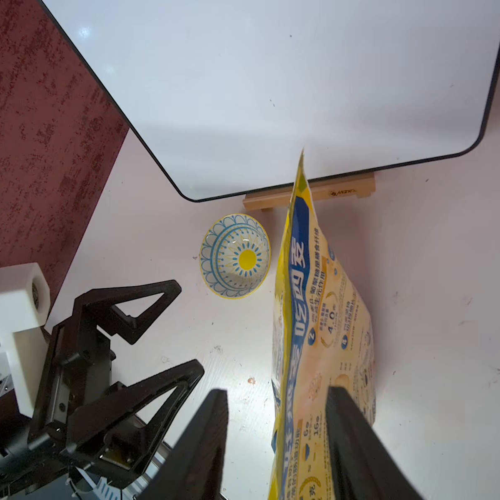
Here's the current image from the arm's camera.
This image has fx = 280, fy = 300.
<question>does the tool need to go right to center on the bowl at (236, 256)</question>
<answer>No</answer>
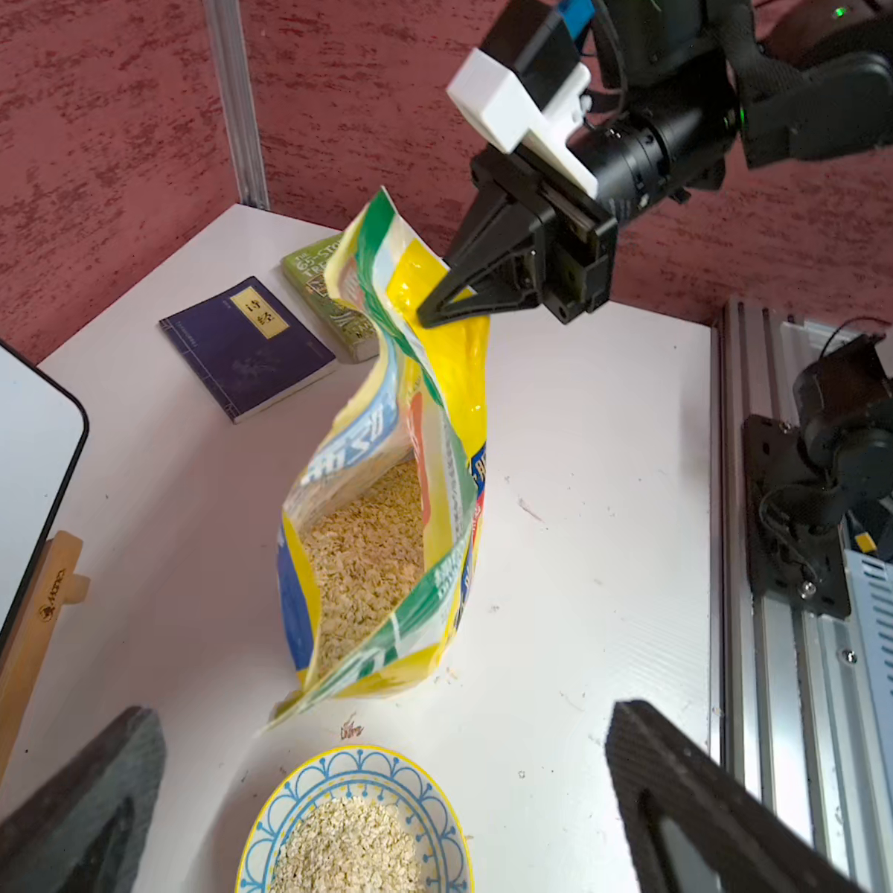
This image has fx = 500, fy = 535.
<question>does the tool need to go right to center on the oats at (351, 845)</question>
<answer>No</answer>
